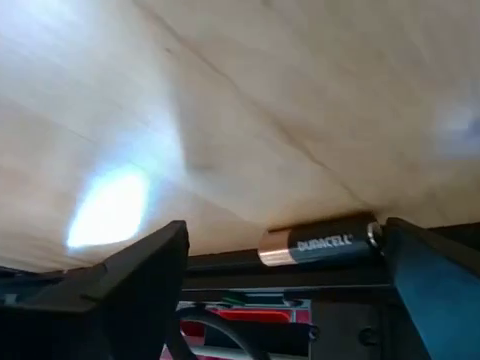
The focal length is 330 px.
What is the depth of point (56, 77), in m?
0.066
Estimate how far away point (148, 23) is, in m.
0.052
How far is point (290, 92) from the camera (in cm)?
6.3
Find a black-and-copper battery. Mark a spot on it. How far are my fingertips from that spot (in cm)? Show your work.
Where the fingertips would meet: at (290, 235), depth ~ 10.9 cm
Black-and-copper battery: at (334, 239), depth ~ 11.7 cm
Ahead = object depth - fingertip depth = 11.7 - 10.9 = 0.8 cm
Right of the fingertips ~ 1.7 cm
Down from the fingertips ~ 0.3 cm
Total distance = sqrt(ahead**2 + right**2 + down**2) = sqrt(0.8**2 + 1.7**2 + 0.3**2) = 1.9 cm
